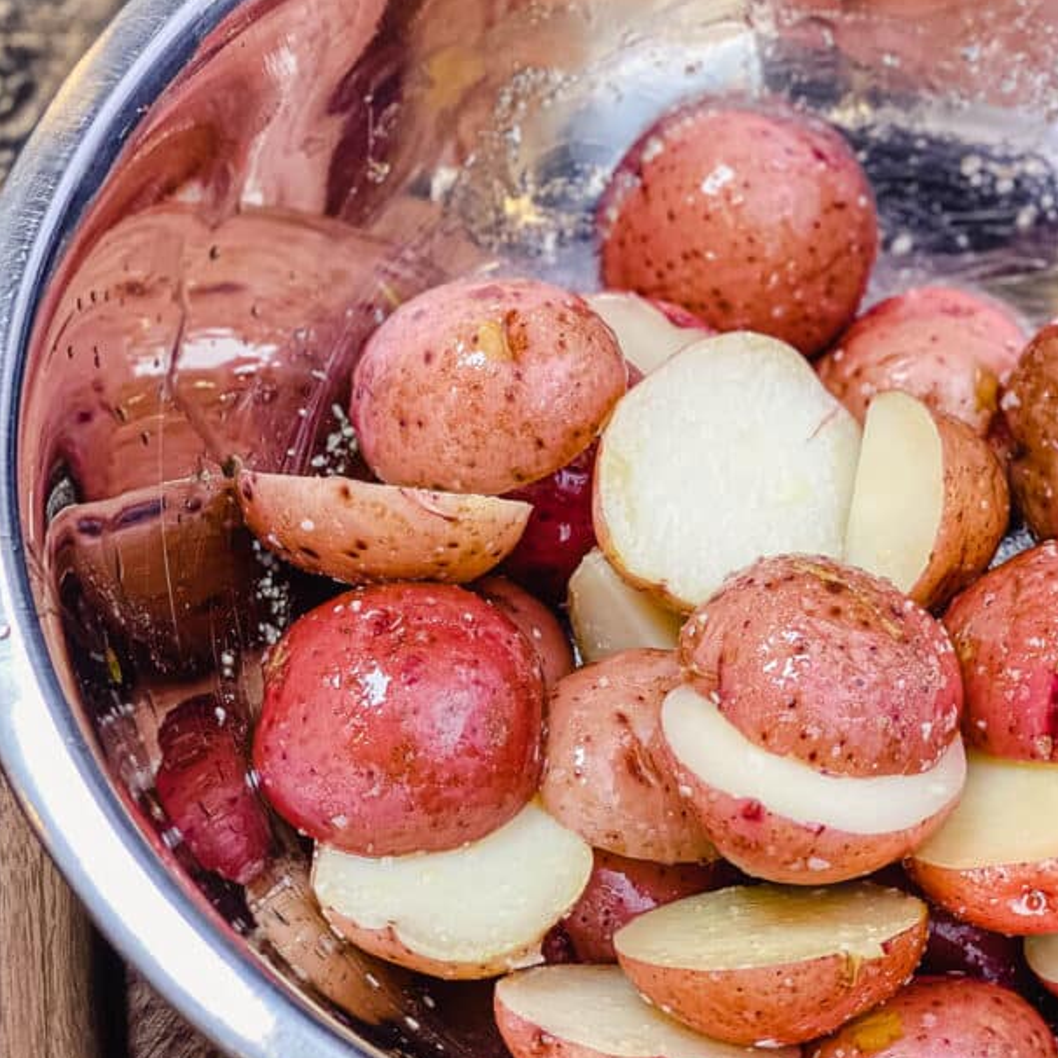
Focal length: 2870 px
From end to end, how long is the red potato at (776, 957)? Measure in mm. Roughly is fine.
approx. 46 millimetres

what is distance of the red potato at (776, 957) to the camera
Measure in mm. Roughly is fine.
approx. 438 millimetres

